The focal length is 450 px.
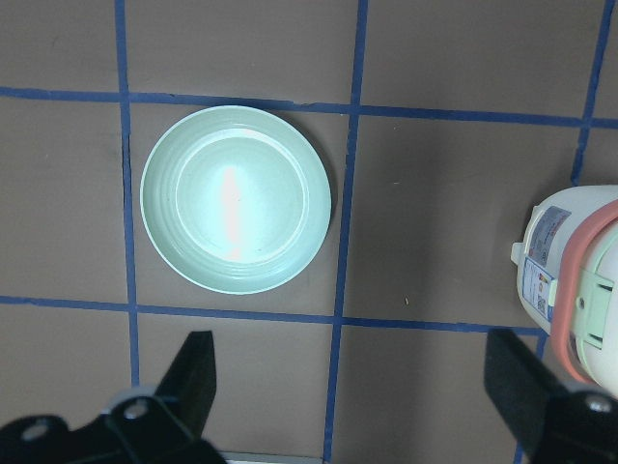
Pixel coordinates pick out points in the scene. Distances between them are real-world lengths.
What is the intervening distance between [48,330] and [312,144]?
1.233 ft

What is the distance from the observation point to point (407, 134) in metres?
0.478

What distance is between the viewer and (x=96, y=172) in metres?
0.491

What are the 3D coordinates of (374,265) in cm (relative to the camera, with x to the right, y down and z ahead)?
(7.0, 3.5, 50.4)

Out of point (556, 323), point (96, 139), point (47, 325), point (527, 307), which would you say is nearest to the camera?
point (556, 323)

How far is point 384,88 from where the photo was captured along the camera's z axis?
469mm

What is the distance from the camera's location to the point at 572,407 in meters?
0.106

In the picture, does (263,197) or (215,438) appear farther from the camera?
(215,438)

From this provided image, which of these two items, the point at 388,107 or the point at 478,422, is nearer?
the point at 388,107

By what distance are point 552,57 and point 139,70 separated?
0.431 m

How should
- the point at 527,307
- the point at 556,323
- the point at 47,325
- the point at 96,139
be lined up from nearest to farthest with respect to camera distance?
1. the point at 556,323
2. the point at 527,307
3. the point at 96,139
4. the point at 47,325

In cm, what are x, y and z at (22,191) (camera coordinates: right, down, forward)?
(-32.1, -4.7, 49.6)

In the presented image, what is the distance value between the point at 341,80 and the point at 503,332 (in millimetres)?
382

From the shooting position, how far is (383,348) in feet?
1.709

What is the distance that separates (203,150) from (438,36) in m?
0.272

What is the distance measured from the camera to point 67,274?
512 millimetres

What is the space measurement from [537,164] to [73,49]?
50.6 centimetres

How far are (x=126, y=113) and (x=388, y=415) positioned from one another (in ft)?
1.492

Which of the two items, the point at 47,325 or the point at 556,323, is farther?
the point at 47,325

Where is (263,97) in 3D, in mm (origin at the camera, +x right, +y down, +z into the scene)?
(-51, -144, 473)

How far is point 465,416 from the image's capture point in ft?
1.750

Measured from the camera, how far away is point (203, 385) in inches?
5.07

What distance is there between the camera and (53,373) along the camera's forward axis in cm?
53.4
